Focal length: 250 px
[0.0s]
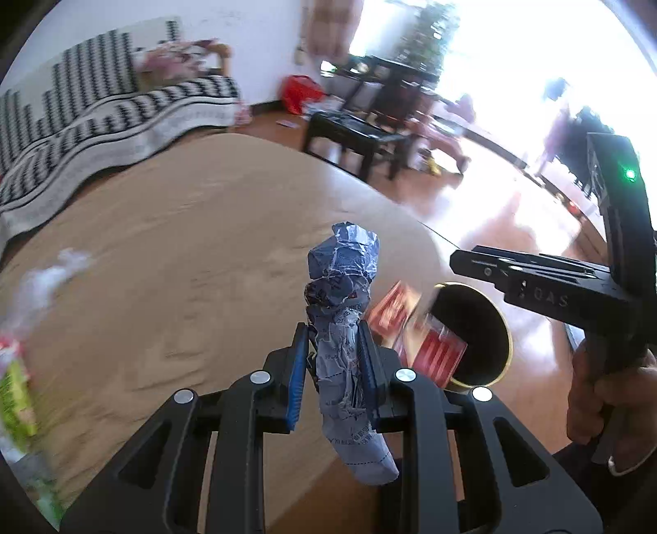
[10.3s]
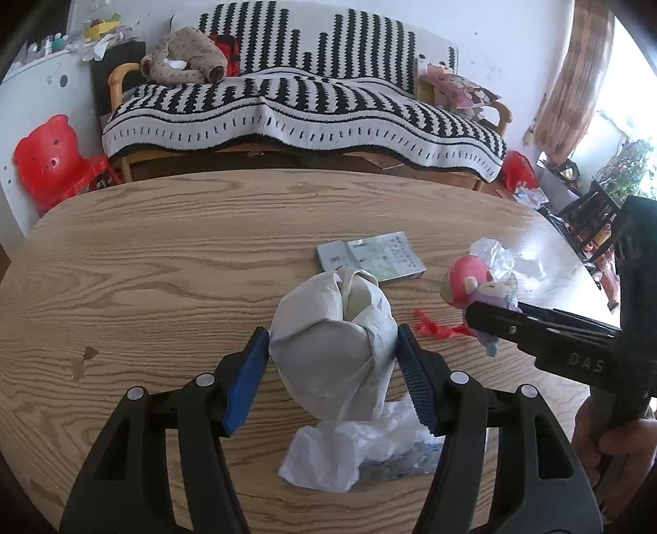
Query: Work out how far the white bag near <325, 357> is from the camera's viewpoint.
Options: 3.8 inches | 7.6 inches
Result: 3.8 inches
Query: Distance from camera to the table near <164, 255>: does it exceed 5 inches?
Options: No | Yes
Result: Yes
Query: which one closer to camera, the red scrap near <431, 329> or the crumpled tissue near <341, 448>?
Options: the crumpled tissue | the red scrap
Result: the crumpled tissue
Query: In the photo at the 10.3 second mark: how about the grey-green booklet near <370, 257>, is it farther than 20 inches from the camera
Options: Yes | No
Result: No
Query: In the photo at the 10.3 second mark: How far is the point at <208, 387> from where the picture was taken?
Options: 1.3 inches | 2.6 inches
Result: 2.6 inches
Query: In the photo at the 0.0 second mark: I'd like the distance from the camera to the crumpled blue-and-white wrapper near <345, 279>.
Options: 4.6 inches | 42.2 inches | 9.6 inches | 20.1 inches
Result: 4.6 inches
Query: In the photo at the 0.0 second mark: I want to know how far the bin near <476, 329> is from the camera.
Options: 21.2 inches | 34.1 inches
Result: 21.2 inches
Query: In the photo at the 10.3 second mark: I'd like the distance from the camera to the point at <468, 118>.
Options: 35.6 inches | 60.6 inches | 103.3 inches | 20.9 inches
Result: 35.6 inches
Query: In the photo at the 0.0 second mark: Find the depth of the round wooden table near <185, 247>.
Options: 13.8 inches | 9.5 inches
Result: 9.5 inches
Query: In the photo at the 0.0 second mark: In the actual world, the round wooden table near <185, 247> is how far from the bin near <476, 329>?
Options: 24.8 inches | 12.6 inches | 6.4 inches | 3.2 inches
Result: 24.8 inches
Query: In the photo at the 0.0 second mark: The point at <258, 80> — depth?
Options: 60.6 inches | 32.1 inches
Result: 60.6 inches
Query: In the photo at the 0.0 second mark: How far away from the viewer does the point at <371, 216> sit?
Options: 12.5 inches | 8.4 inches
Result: 12.5 inches
